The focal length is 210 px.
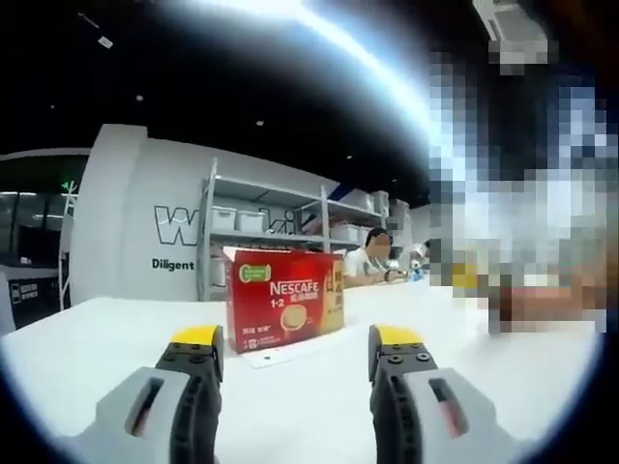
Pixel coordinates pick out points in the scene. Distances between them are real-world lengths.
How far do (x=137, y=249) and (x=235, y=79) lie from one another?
209.3cm

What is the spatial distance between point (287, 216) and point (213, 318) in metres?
2.64

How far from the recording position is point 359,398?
0.15 m

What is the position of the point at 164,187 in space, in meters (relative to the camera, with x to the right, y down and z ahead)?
(-1.685, -0.576, 2.032)

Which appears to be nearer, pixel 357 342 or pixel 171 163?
pixel 357 342

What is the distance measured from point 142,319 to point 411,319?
67.8 centimetres

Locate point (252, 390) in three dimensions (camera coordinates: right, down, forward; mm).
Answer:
(-57, 175, 177)

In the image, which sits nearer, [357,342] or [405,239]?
[357,342]

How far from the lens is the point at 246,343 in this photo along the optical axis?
0.29 metres

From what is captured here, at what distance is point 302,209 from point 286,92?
5.966 feet

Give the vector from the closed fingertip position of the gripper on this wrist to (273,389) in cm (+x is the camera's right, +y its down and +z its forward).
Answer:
(-3.2, 12.5, 5.8)

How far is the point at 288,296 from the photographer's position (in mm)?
349

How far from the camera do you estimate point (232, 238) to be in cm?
232.7

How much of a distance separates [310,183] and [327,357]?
3.40m

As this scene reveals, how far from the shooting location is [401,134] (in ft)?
8.08

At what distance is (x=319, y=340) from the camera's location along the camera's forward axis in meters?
0.35

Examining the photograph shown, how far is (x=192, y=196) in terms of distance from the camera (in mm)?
2252

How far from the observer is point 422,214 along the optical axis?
187.10 inches

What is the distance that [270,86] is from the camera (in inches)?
66.34

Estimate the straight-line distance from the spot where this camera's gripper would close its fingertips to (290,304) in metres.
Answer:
0.24

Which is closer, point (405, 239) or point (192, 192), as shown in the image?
point (192, 192)

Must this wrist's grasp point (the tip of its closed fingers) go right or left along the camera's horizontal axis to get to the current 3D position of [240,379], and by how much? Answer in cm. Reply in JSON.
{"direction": "left", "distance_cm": 7.6}

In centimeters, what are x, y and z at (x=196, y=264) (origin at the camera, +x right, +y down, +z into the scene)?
(-126.3, 35.3, 218.0)

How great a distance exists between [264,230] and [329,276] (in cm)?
248.5

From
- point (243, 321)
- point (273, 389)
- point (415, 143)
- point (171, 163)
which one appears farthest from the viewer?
point (415, 143)

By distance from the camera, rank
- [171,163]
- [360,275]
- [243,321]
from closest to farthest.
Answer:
[243,321], [360,275], [171,163]

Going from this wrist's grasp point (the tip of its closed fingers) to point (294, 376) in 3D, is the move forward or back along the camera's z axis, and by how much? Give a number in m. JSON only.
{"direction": "forward", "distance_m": 0.091}
